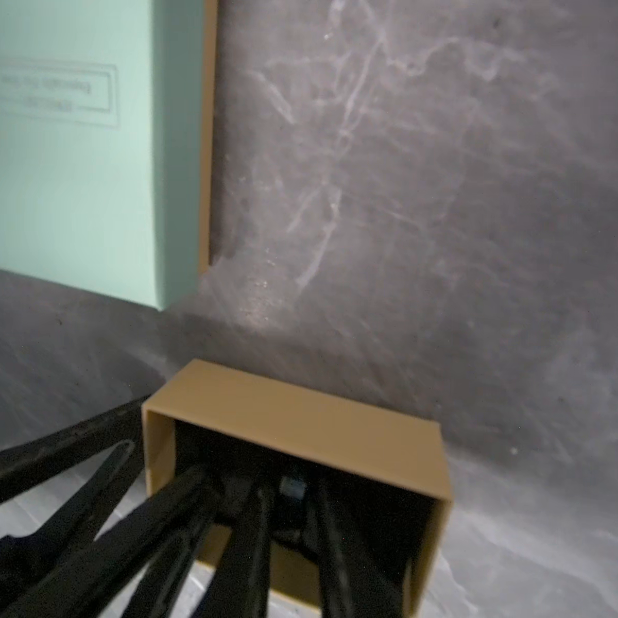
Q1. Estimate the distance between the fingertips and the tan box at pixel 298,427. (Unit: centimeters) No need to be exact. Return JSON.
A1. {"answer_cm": 2}

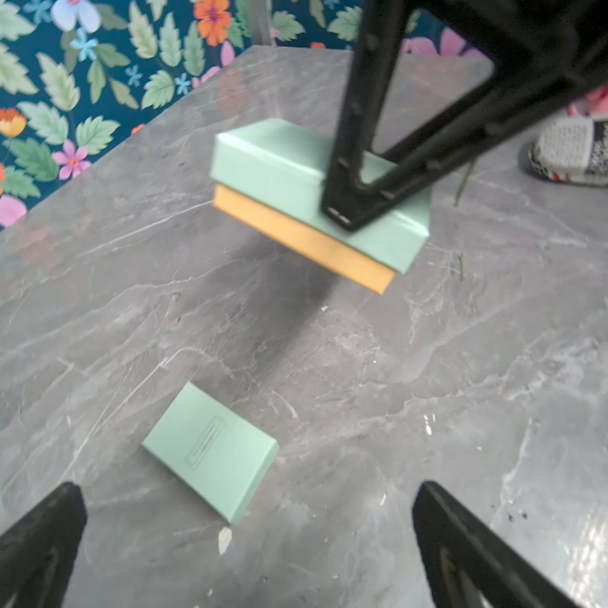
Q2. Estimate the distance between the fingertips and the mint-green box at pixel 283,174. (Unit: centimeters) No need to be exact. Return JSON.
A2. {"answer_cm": 10}

